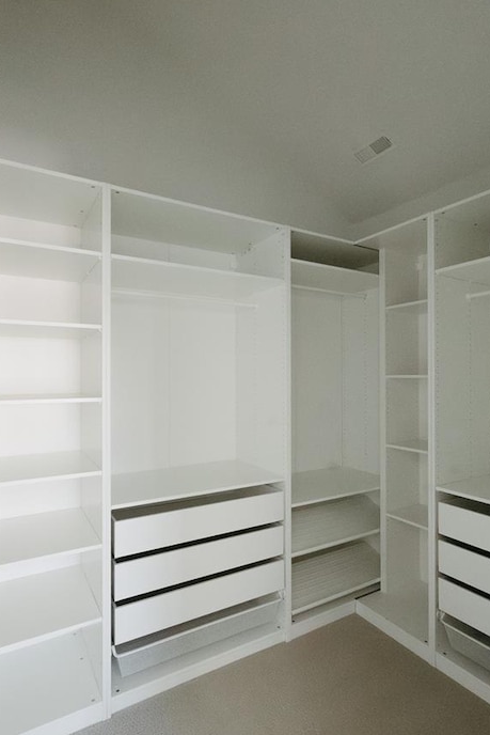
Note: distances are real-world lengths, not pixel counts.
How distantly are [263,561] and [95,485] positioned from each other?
3.44ft

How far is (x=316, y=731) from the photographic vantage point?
6.08 ft

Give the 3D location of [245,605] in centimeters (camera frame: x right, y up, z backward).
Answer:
(0, -135, -253)

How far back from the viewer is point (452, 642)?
7.61 ft

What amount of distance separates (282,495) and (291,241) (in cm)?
144

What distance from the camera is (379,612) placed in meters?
2.60

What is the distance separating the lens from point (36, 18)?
6.22 ft

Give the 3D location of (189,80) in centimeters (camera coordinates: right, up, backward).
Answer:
(-28, 145, -225)

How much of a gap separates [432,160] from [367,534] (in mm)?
2286

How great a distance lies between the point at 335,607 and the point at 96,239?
242cm

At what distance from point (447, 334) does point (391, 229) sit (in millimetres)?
667

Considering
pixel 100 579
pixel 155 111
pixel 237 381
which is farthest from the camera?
pixel 237 381

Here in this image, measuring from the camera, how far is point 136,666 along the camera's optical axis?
2121 millimetres

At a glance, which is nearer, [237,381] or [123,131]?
[123,131]

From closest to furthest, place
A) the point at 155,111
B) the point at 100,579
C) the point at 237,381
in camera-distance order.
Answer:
the point at 100,579
the point at 155,111
the point at 237,381

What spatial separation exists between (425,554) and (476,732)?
3.74 feet

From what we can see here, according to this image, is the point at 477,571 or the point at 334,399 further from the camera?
the point at 334,399

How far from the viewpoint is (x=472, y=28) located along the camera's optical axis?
185cm

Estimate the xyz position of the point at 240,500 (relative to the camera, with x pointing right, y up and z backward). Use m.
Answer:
(-0.02, -0.69, -2.30)

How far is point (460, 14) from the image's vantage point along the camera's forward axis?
1797 mm

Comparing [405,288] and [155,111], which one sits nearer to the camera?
[155,111]

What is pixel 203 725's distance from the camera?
73.8 inches

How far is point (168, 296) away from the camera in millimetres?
2550
